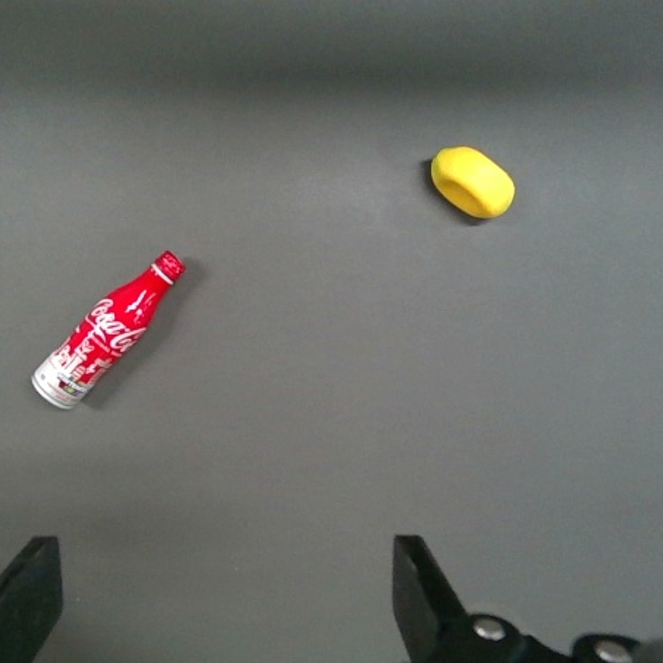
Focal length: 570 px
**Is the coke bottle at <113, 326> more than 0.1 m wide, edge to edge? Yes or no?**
No.

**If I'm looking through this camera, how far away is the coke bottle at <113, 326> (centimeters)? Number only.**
54

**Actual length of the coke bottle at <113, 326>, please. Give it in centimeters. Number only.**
19

